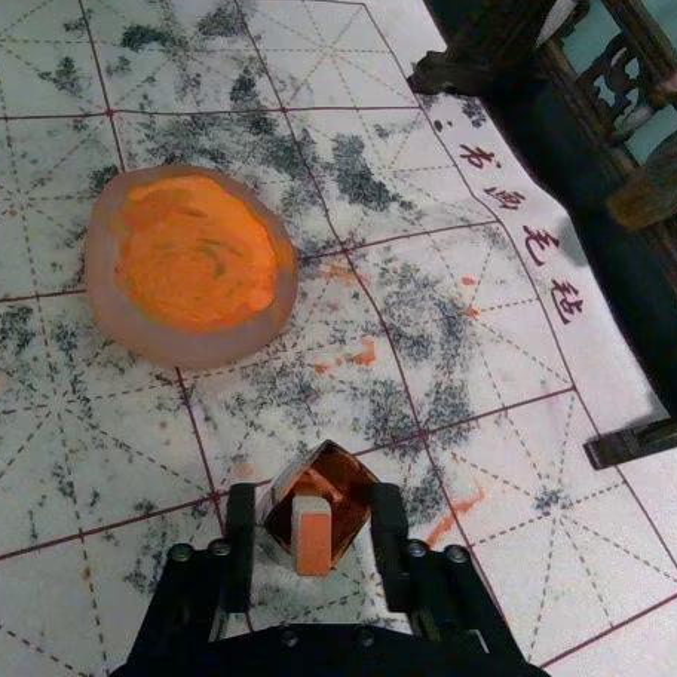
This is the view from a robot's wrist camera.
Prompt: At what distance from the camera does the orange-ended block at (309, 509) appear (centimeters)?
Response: The camera is separated from the orange-ended block at (309, 509) by 13.5 cm.

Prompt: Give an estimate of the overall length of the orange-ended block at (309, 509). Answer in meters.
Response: At its longest, the orange-ended block at (309, 509) measures roughly 0.018 m.

